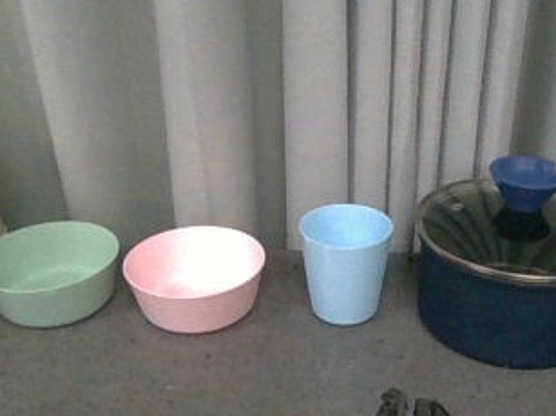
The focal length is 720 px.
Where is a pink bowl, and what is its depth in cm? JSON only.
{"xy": [194, 277], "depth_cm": 65.2}
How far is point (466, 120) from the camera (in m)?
0.642
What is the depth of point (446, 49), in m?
0.609
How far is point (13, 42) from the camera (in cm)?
65.7
